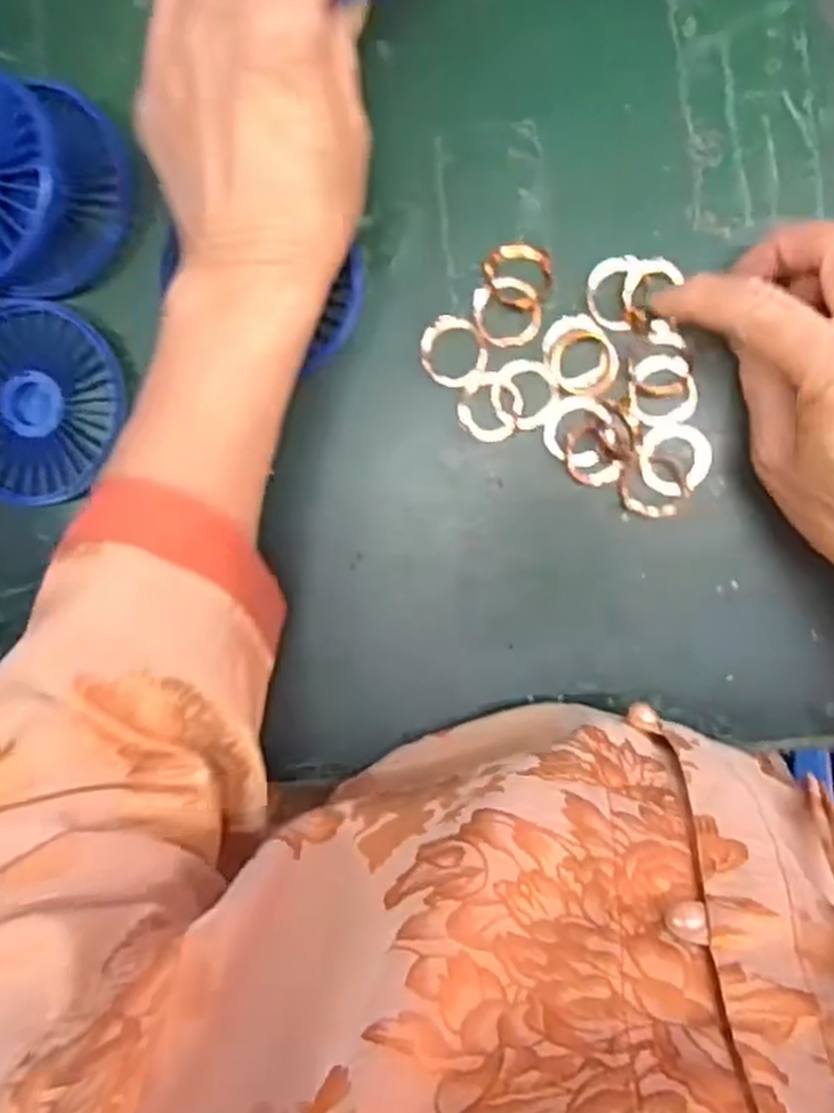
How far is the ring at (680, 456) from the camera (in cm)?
36.4
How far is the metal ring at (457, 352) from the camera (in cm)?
37.0
